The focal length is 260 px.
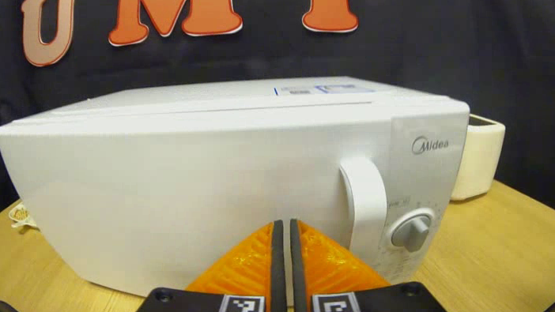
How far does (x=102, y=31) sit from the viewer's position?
498mm

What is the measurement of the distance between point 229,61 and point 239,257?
23.21 inches

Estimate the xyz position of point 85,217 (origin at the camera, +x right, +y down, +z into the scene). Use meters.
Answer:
(-0.149, 0.063, 0.153)

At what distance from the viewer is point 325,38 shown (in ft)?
1.90

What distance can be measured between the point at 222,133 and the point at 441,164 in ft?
0.50

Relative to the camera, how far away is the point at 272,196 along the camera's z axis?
6.02 inches

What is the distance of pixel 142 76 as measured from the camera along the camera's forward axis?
0.58 metres

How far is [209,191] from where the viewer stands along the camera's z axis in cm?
14.8

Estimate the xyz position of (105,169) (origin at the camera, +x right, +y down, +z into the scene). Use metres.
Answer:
(-0.111, 0.015, 0.138)

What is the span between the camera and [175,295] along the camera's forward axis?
77mm

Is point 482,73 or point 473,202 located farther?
point 482,73

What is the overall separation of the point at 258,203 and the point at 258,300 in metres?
0.08

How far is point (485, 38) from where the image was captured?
0.53 meters

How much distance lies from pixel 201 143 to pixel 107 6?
2.309 feet

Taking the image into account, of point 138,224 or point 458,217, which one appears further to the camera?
point 458,217

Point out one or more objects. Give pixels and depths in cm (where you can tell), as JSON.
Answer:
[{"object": "white microwave", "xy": [213, 175], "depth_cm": 14.4}, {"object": "wooden table", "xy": [521, 255]}]

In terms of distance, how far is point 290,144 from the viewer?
0.14 m

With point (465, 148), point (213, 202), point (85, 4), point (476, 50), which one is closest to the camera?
point (213, 202)
